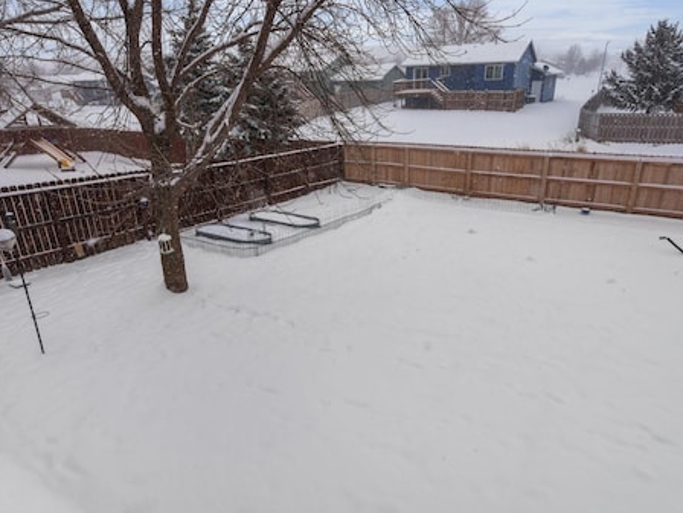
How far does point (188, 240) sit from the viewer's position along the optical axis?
9146 mm

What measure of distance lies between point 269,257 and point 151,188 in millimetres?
2793

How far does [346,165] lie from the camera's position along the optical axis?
14.3 metres

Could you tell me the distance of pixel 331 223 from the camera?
9.93 meters

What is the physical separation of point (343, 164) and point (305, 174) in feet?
6.21

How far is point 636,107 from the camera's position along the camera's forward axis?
21.5 metres

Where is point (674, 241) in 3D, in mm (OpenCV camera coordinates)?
(6846, -321, 8609)

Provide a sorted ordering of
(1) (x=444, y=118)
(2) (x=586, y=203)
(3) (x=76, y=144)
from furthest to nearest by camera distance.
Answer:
1. (1) (x=444, y=118)
2. (3) (x=76, y=144)
3. (2) (x=586, y=203)

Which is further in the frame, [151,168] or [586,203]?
[586,203]

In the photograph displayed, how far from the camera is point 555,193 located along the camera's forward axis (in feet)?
36.2

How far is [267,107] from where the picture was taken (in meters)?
12.8

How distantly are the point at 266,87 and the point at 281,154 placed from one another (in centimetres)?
215

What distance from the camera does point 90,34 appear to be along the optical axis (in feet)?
16.1

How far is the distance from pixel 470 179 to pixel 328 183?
462 centimetres

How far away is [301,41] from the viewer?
5.61 metres

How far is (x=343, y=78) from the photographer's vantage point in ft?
20.4

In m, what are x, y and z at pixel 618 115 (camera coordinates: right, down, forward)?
(12.10, -6.21, 18.17)

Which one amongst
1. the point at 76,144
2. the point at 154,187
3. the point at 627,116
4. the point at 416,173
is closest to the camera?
the point at 154,187

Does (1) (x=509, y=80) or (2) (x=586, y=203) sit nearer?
(2) (x=586, y=203)

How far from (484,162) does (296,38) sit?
24.9 feet

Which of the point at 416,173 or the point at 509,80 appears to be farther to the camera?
the point at 509,80

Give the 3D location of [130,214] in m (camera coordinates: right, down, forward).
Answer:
(-4.55, -0.93, 9.06)

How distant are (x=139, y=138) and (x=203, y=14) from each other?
14.3 metres
